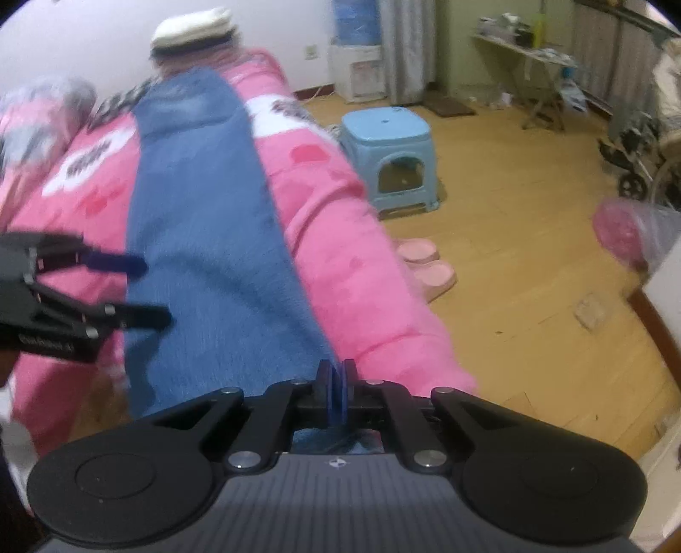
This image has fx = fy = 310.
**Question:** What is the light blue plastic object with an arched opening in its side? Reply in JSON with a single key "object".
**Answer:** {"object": "stool"}

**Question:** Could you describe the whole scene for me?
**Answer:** This is a lived-in room with a light wooden floor and a bed on the left covered in pink bedding, with a long piece of blue fabric laid over it and folded items stacked at the far end. Beside the bed are a plastic stool and a pair of slippers, and farther back are a curtain, a small folding table and a wheeled item on the right. Black gripper parts show at the bottom and left edge of the view.

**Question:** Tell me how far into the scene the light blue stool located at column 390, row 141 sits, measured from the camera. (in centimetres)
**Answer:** 83.0cm

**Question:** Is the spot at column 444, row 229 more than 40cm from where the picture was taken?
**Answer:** yep

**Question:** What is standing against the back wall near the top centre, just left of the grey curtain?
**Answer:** It looks like a white water dispenser with a blue water bottle on top.

